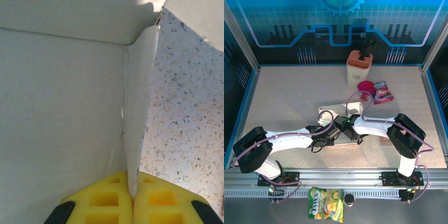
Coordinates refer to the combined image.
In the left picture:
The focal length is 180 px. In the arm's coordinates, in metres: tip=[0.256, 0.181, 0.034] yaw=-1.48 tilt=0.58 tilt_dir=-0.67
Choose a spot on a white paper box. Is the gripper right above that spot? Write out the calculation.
White paper box: pixel (50, 117)
Going straight down, the gripper lands at: (118, 169)
Offset right in the picture ≈ -0.037 m
Offset up in the picture ≈ 0.034 m
Picture right, in the arm's axes = (cos(yaw), sin(yaw)) = (cos(-1.48), sin(-1.48)) = (0.091, -0.996)
Picture up, in the arm's axes = (-sin(yaw), cos(yaw)) = (0.996, 0.091)
Move = offset right × picture right + offset up × picture up = -0.037 × (0.091, -0.996) + 0.034 × (0.996, 0.091) = (0.030, 0.040) m
Goal = tip + move = (0.256, 0.181) + (0.030, 0.040) = (0.286, 0.221) m
Distance to move = √(0.030² + 0.040²) = 0.050 m
Lined up (within 0.02 m)? 0.050 ≥ 0.02, so no
